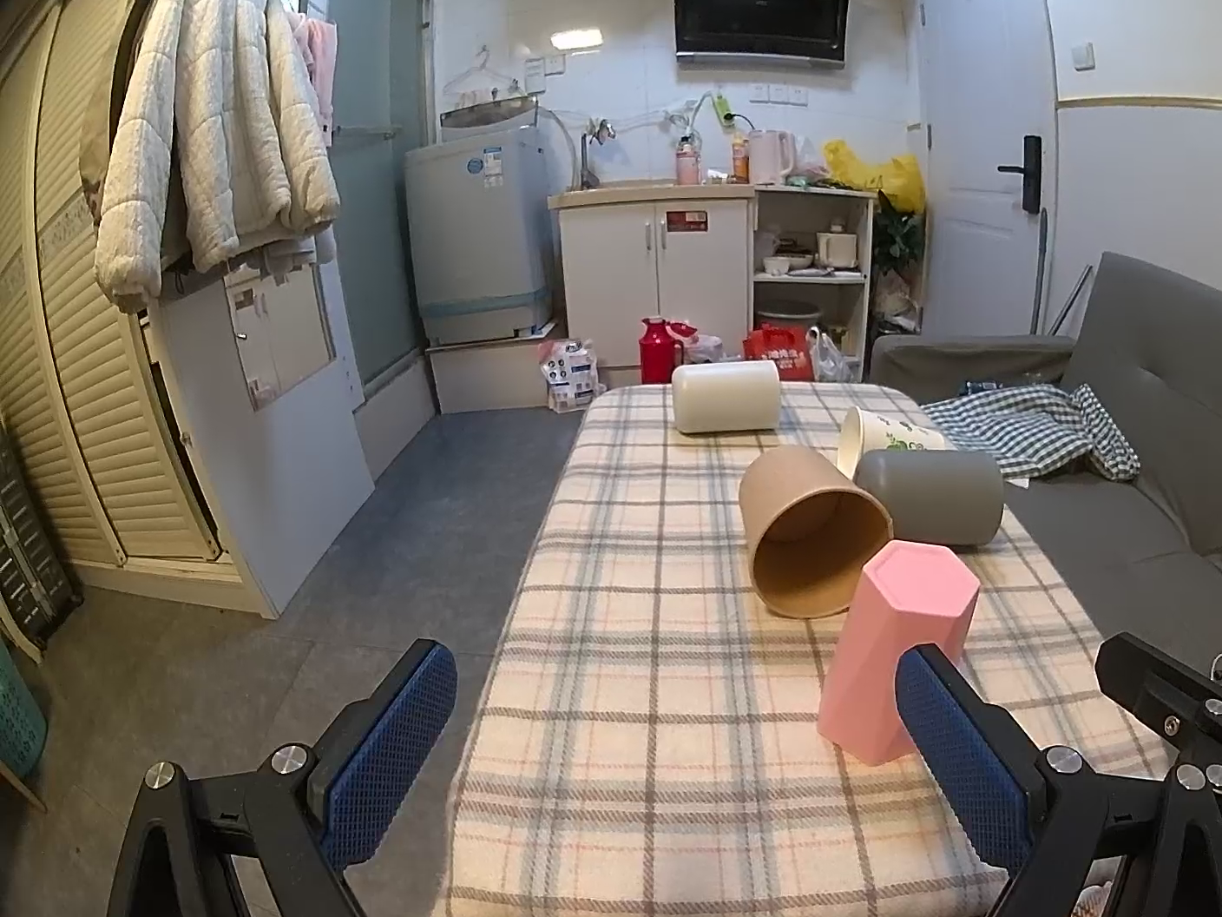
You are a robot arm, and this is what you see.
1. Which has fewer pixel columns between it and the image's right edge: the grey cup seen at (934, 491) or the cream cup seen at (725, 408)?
the grey cup
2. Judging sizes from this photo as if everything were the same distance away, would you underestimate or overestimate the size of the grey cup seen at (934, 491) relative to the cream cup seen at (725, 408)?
overestimate
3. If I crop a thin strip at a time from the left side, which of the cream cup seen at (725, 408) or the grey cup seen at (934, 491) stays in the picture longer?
the grey cup
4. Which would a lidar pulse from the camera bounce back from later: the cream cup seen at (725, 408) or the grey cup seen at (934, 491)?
the cream cup
